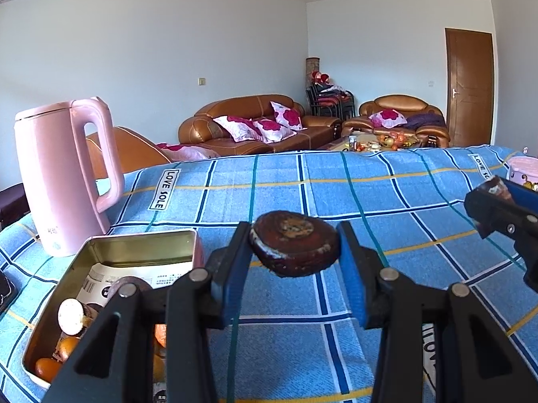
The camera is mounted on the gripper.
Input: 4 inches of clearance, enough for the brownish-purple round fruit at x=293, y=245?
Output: yes
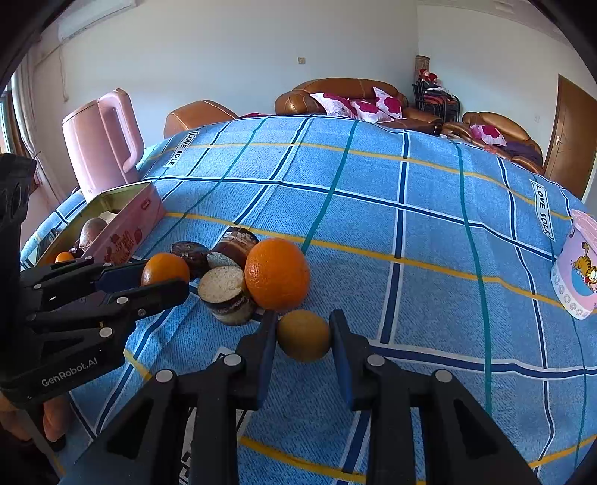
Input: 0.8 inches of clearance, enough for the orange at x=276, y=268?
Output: no
